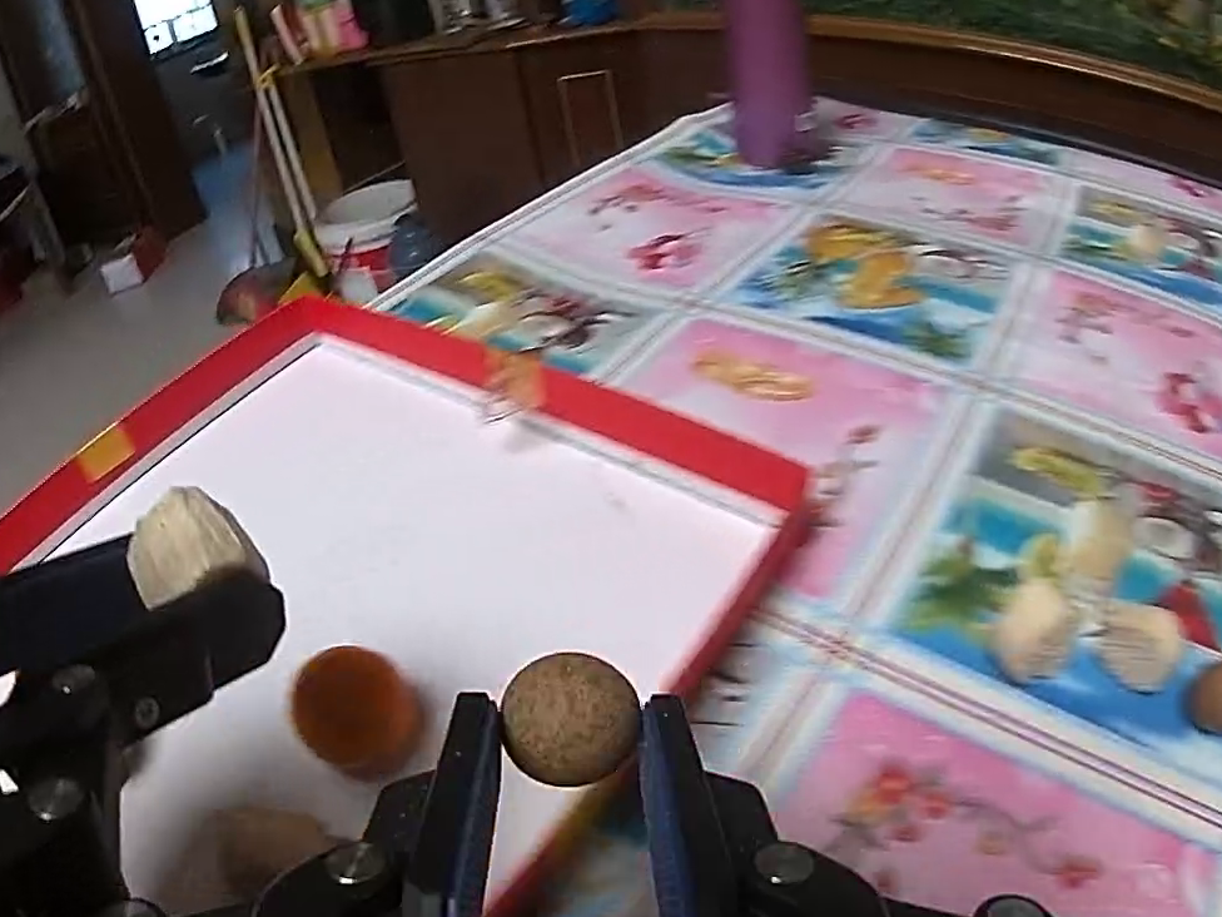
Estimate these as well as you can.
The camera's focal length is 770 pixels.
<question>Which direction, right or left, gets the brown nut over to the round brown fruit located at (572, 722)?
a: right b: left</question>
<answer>b</answer>
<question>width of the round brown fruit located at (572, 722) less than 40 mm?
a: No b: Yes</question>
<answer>b</answer>
